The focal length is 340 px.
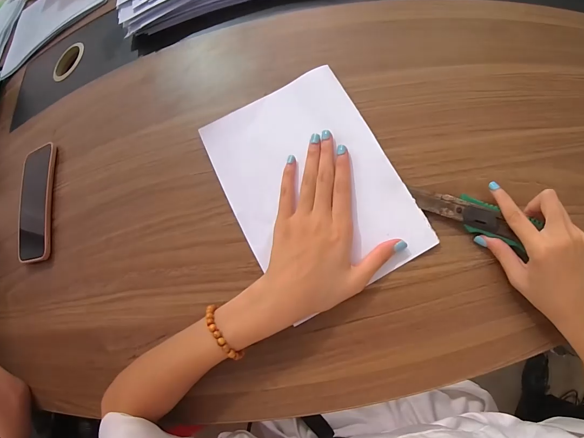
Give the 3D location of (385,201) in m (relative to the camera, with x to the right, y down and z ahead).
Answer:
(0.082, -0.016, 0.284)

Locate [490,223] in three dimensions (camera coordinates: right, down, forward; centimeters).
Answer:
(16.8, 0.3, 25.0)

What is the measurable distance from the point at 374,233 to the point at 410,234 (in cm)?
3.2

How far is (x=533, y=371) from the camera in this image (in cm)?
81.8

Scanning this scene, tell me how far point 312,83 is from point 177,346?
0.274 m

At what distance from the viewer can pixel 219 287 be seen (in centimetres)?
30.6

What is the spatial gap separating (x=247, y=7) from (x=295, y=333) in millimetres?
377

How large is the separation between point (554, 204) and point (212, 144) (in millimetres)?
321

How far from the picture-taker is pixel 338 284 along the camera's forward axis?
26.3cm

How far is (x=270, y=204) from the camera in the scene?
30.6cm

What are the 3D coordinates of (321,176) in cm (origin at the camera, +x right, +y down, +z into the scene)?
(2.5, -3.7, 29.2)

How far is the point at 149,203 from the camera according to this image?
13.06 inches

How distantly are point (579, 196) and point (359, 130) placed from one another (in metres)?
0.244

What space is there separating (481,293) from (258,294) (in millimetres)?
196

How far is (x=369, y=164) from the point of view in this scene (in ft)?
0.960

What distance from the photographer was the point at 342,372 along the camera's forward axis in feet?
0.893

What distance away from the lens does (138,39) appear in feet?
1.244

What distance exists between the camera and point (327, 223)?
0.278m
